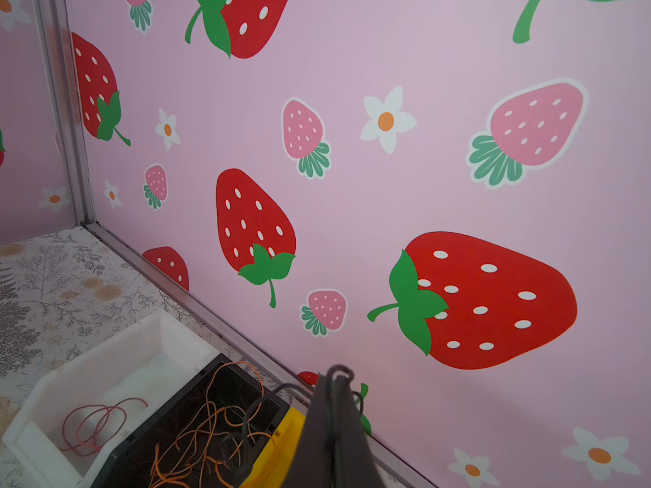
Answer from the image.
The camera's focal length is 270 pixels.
The spot at (129, 200) is at a depth of 60.4 centimetres.
In this image, the depth of the spot at (455, 22) is roughly 24.6 centimetres.
Weighing the spot at (204, 136) against the spot at (429, 82) for camera distance, the nearer is the spot at (429, 82).
distance from the spot at (429, 82) to the spot at (527, 31) is roughly 8.3 centimetres
Looking through the camera, the spot at (165, 257) is about 60.3 centimetres away.
In this image, the depth of the spot at (51, 281) is roughly 51.2 centimetres.
The actual distance between the spot at (51, 281) and the spot at (165, 257) is close to 18.1 centimetres.
By my estimate, the spot at (527, 31) is 22.4 centimetres from the camera.
